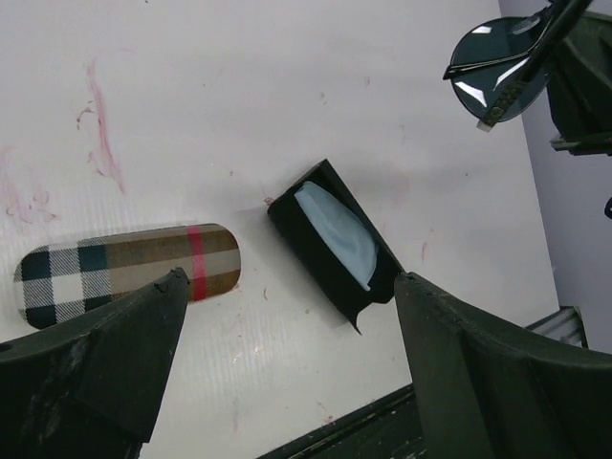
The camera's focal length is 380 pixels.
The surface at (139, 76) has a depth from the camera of 32.8 cm.
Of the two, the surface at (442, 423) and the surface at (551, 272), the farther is the surface at (551, 272).
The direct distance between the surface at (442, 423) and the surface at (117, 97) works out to 33.8 cm.
